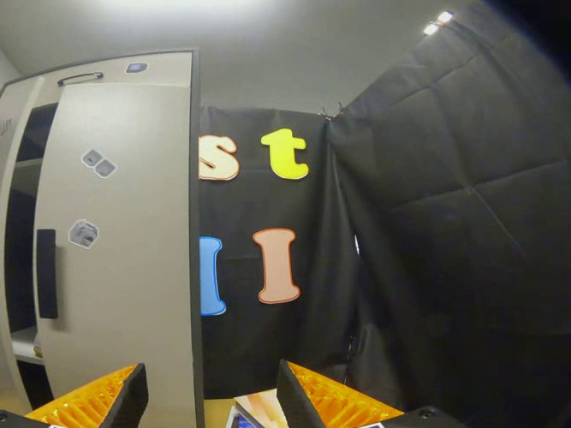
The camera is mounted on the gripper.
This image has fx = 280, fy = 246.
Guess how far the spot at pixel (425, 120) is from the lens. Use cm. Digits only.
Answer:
72.6
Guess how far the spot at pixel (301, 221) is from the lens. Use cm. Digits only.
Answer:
112.5
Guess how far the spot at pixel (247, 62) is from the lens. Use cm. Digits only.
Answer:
130.3
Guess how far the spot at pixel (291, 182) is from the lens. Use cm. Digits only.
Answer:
115.9
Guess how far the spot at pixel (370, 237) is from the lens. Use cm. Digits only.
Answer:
101.0
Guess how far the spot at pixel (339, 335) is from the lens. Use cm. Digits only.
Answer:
100.9
